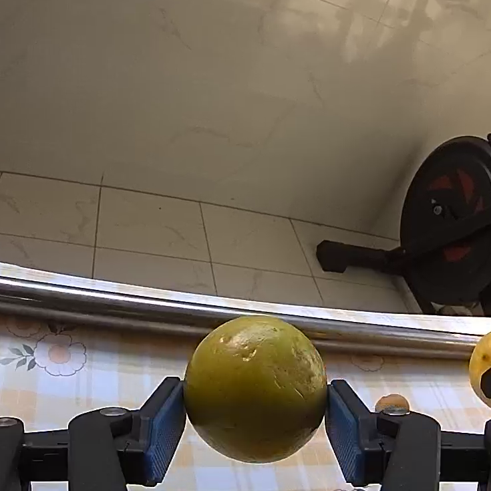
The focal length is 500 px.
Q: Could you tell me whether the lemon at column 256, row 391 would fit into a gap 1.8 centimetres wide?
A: No
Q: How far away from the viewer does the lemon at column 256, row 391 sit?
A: About 11.7 centimetres
